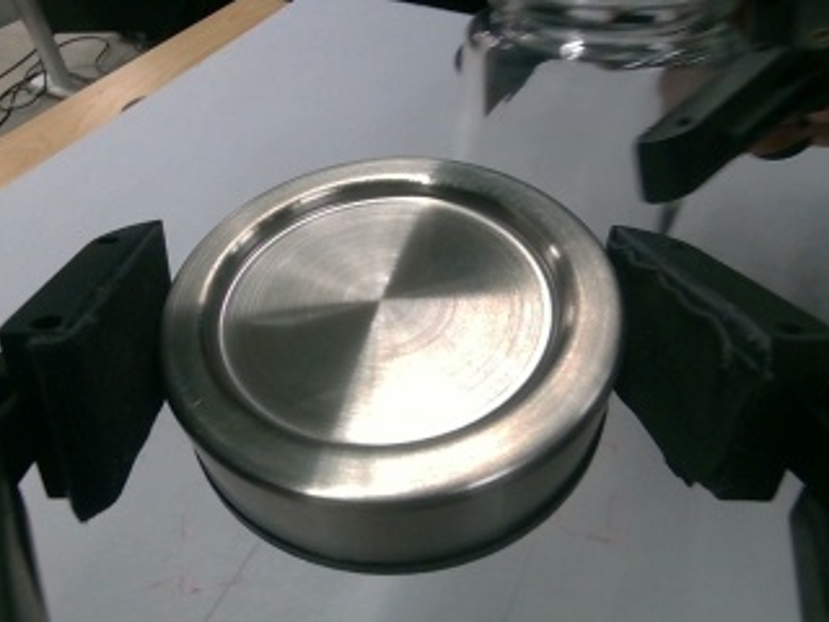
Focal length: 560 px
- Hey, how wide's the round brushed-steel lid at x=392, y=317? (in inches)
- It measures about 2.7 inches.
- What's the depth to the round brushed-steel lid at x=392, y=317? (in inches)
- That's 3.6 inches.
